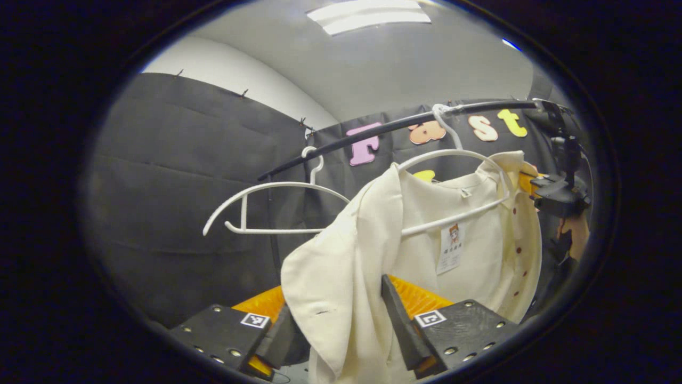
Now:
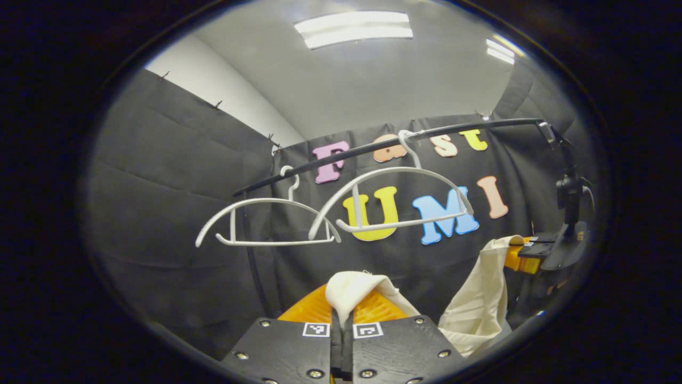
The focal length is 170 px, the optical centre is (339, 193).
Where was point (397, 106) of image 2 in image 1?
[432, 88]
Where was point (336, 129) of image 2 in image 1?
[370, 111]
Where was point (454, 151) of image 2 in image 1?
[494, 136]
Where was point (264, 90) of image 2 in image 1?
[292, 76]
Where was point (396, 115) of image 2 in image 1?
[431, 96]
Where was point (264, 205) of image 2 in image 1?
[297, 189]
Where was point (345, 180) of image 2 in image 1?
[380, 162]
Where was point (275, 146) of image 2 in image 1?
[308, 129]
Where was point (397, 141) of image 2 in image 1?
[431, 116]
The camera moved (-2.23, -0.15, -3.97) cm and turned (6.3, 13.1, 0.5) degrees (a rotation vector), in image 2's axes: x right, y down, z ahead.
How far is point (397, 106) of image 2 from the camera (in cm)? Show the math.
In image 1: (432, 88)
Lens distortion: too large to triangulate
Depth by eye: about 218.9 cm
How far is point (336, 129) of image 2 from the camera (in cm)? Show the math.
In image 1: (370, 111)
Lens distortion: too large to triangulate
Depth by eye: about 268.0 cm
